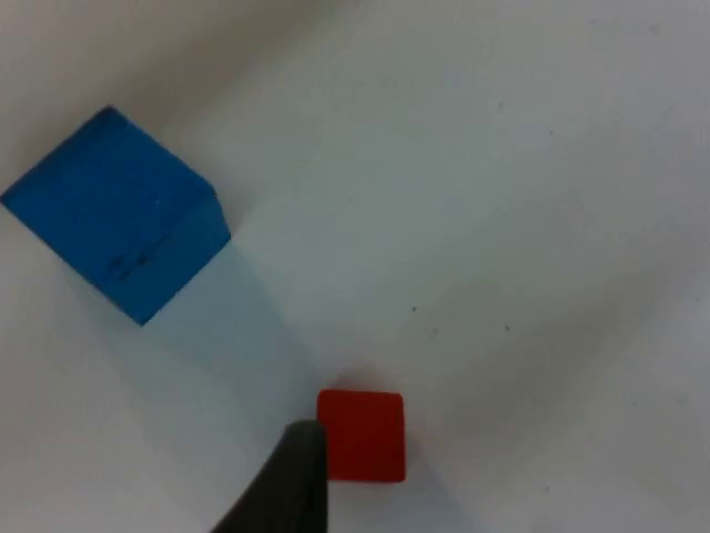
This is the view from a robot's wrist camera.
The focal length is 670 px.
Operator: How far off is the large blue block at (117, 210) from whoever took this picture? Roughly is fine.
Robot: Approximately 21 centimeters
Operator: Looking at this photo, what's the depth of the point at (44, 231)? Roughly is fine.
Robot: Approximately 20 centimeters
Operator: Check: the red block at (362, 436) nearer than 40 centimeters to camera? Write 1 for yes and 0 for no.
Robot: 1
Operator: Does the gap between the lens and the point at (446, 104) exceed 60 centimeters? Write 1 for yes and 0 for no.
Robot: 0
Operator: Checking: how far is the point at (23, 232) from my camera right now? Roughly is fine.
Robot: Approximately 26 centimeters
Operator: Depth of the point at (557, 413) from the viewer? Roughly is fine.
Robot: Approximately 25 centimeters
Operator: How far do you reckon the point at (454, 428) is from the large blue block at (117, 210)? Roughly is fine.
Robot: Approximately 14 centimeters
